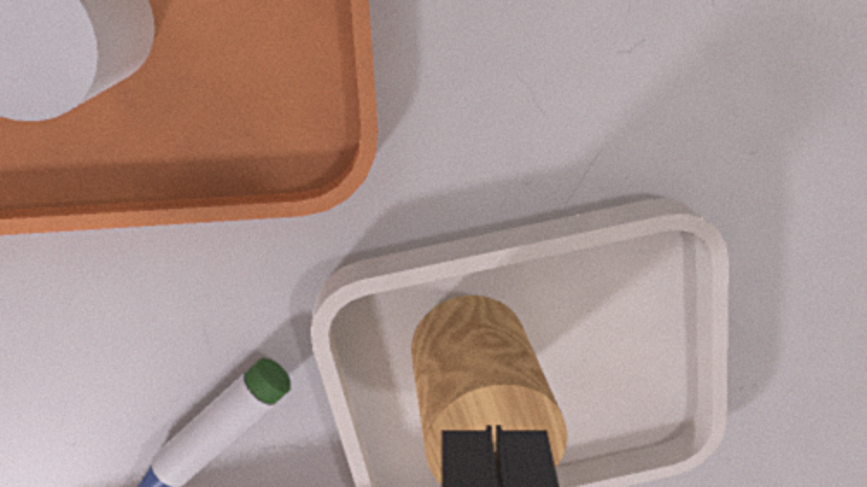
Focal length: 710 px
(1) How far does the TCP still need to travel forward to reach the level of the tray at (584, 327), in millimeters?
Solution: 125 mm
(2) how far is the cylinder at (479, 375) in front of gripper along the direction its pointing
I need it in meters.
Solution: 0.066 m
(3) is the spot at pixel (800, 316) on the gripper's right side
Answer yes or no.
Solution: Yes
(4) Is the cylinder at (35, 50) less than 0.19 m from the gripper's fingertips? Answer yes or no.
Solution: Yes
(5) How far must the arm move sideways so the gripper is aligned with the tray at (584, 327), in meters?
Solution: Right by 0.044 m
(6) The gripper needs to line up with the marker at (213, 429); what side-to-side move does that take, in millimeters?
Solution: Left by 94 mm
